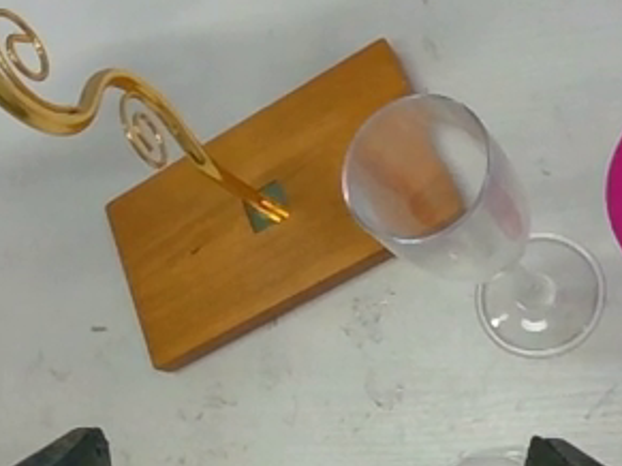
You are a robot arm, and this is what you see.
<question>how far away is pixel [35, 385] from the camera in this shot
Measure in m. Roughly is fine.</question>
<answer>0.63 metres</answer>
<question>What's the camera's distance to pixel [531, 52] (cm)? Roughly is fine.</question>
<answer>54 centimetres</answer>
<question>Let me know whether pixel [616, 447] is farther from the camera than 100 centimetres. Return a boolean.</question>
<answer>False</answer>
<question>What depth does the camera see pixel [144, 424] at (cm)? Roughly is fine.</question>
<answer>58 centimetres</answer>
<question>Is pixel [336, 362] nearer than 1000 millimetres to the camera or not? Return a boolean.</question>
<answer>True</answer>
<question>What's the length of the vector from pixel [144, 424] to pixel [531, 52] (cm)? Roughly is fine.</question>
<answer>33 centimetres</answer>
